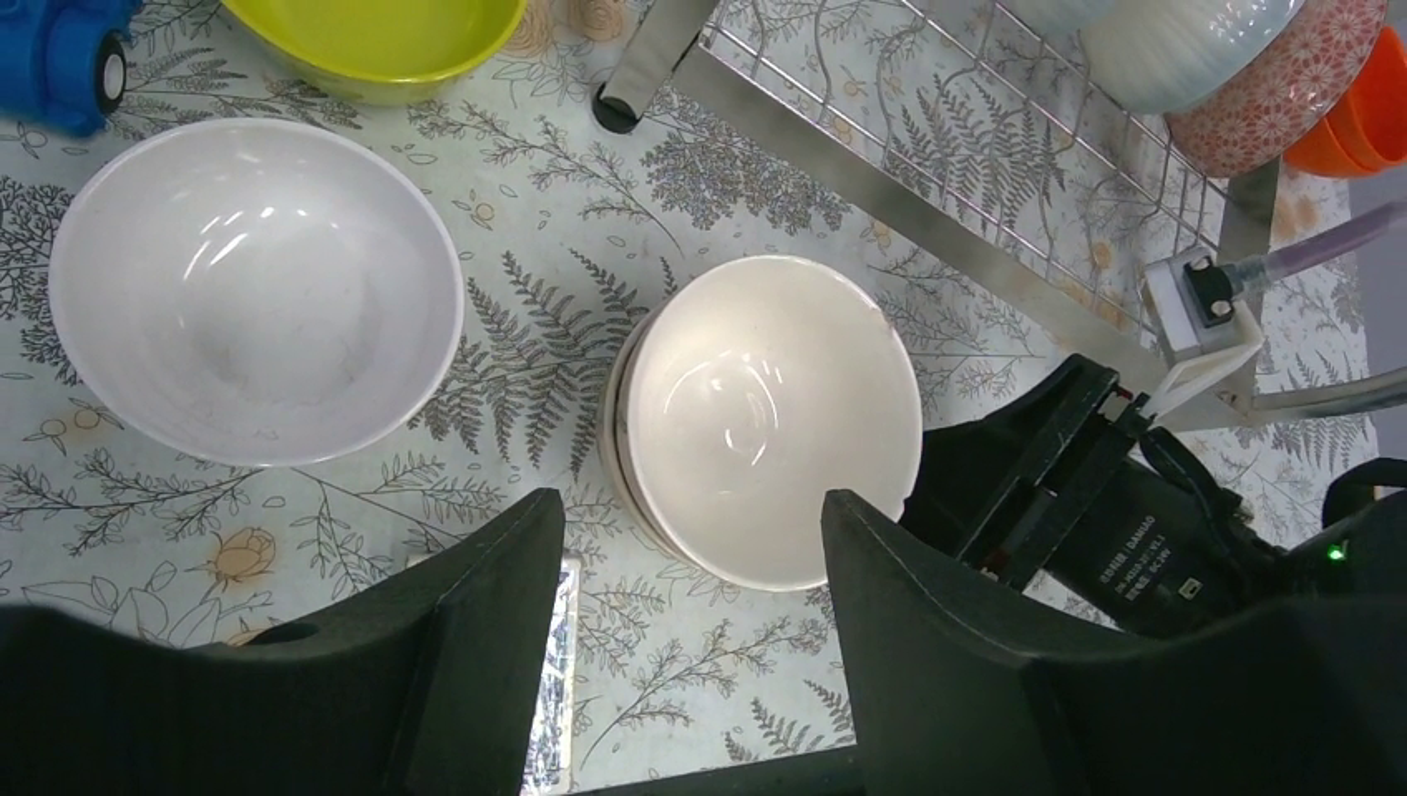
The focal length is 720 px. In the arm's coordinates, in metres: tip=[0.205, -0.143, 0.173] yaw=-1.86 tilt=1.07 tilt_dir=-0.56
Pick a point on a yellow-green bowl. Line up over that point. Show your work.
Yellow-green bowl: pixel (379, 50)
Spot straight below the gripper: (528, 498)
Offset right in the picture ≈ -0.069 m
Offset up in the picture ≈ 0.177 m
Picture right, in the arm's axes = (cos(yaw), sin(yaw)) = (cos(-1.86), sin(-1.86)) = (-0.285, -0.958)
Picture up, in the arm's axes = (-sin(yaw), cos(yaw)) = (0.958, -0.285)
Move = offset right · picture right + offset up · picture up = -0.069 · (-0.285, -0.958) + 0.177 · (0.958, -0.285) = (0.189, 0.016) m
Target = tip + move = (0.205, -0.143) + (0.189, 0.016) = (0.394, -0.127) m
Distance to move = √(0.189² + 0.016²) = 0.190 m
Lined up already (within 0.02 m)? 0.190 ≥ 0.02, so no
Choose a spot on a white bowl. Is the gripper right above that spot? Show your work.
White bowl: pixel (256, 282)
Spot straight below the gripper: (528, 498)
Offset right in the picture ≈ -0.103 m
Offset up in the picture ≈ 0.076 m
Picture right, in the arm's axes = (cos(yaw), sin(yaw)) = (cos(-1.86), sin(-1.86)) = (-0.285, -0.958)
Picture up, in the arm's axes = (-sin(yaw), cos(yaw)) = (0.958, -0.285)
Move = offset right · picture right + offset up · picture up = -0.103 · (-0.285, -0.958) + 0.076 · (0.958, -0.285) = (0.102, 0.077) m
Target = tip + move = (0.205, -0.143) + (0.102, 0.077) = (0.307, -0.066) m
Distance to move = √(0.102² + 0.077²) = 0.128 m
Lined up (within 0.02 m)? 0.128 ≥ 0.02, so no
